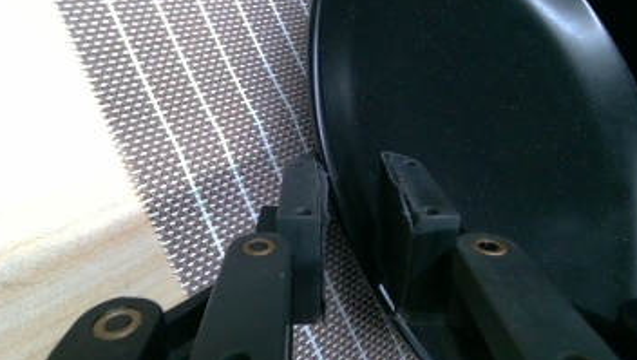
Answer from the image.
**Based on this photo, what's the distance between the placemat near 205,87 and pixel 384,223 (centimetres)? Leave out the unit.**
6.5

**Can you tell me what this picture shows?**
It's a close-up of a black gripper with its fingers on either side of the edge of a dark, glossy dish, with a striped woven mat and pale wood beside it.

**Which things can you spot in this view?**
I can see black gripper fingers, a dark glossy dish, a woven mat with pale stripes and a light wooden surface.

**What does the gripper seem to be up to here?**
It seems to be grasping, or about to grasp, the rim of a dark, shiny dish.

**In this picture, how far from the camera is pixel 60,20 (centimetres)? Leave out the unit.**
9.8

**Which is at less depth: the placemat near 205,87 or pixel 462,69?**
placemat near 205,87

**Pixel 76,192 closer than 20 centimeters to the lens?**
yes

